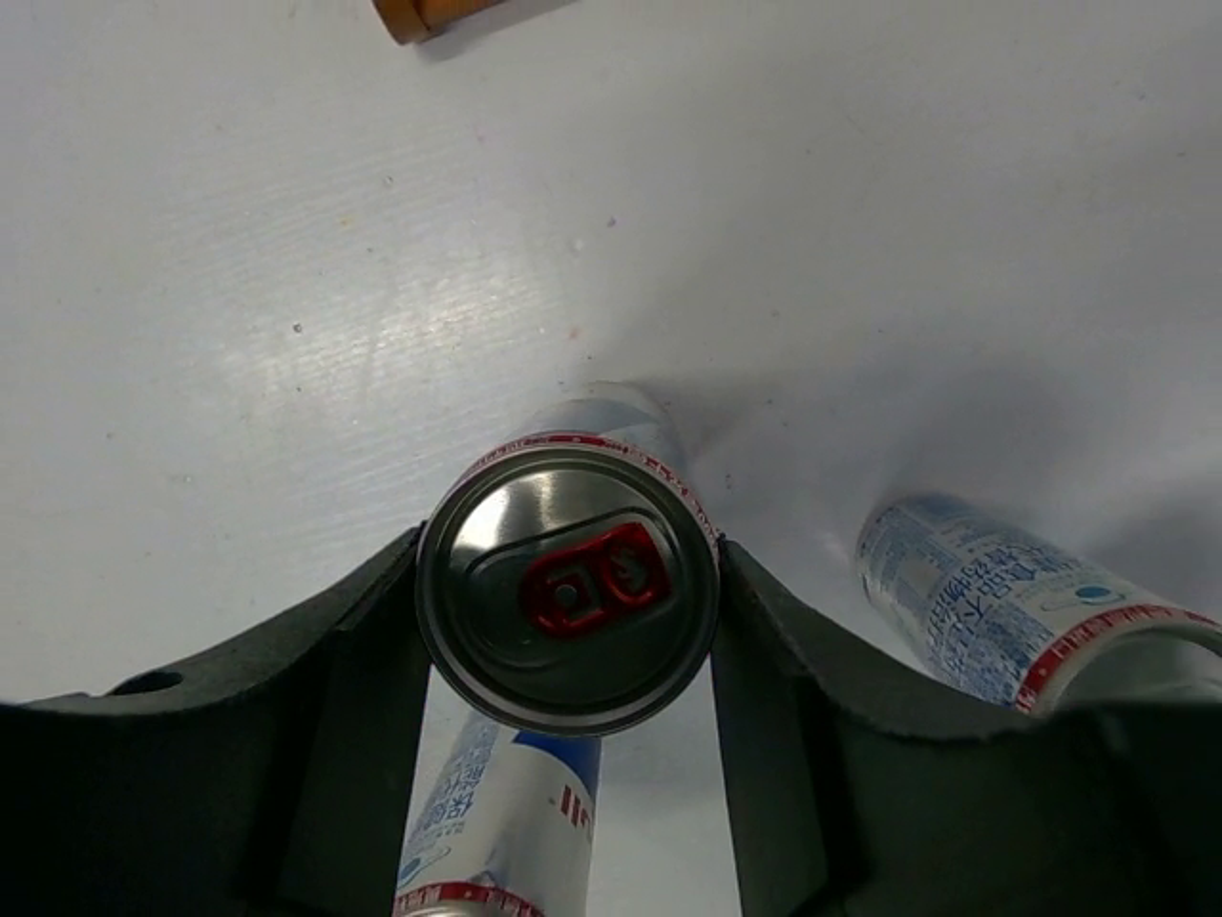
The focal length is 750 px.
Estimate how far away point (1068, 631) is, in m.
0.15
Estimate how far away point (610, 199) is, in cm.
26.6
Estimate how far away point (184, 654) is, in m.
0.30
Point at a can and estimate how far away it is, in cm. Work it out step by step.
Position in the image: (566, 577)
Edges: (422, 634), (706, 515)
Size in pixels = sqrt((706 - 422)^2 + (634 - 515)^2) = 308 px
True size: about 5.1 cm
Depth = focal length * true size / size in pixels = 750 * 5.1 / 308 = 12.4 cm
